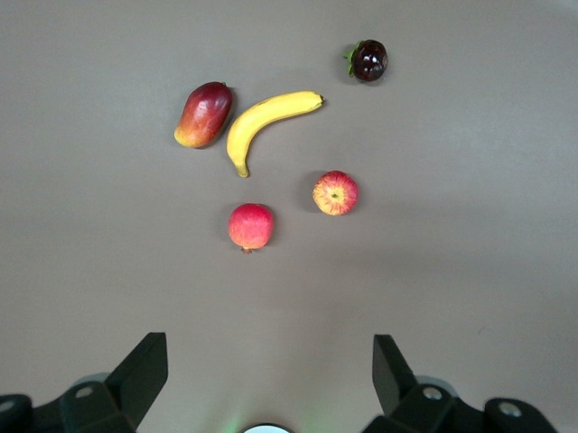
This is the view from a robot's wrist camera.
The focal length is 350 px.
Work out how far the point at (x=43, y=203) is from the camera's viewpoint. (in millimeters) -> 652 mm or so.
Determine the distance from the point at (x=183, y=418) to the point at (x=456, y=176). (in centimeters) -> I'd say 72.8 cm.
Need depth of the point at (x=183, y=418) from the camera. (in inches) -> Around 28.9 in.
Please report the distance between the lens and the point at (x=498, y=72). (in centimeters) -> Somewhere near 58.0 cm.
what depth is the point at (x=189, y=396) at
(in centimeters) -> 72.4 cm, roughly.
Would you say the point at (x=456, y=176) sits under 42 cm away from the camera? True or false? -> False.
